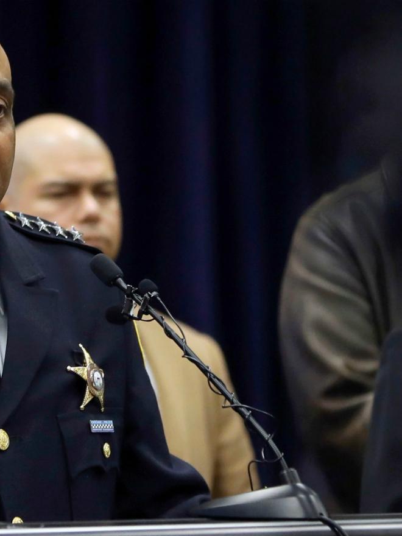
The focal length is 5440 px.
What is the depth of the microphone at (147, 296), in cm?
521.6
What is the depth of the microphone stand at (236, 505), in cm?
505.2
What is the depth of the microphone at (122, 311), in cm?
527.2
